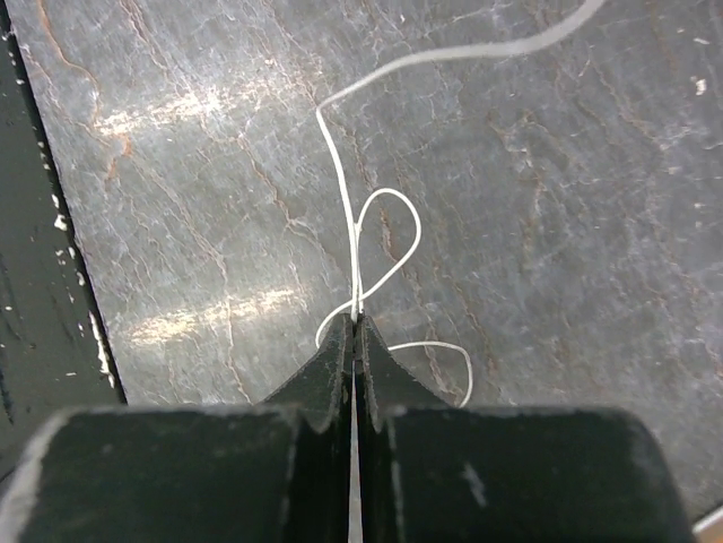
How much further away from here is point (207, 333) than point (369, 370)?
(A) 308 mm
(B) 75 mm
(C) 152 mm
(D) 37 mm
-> C
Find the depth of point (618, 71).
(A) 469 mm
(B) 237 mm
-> B
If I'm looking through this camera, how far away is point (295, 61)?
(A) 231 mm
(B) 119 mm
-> A
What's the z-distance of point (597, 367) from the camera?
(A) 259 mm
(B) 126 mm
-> A
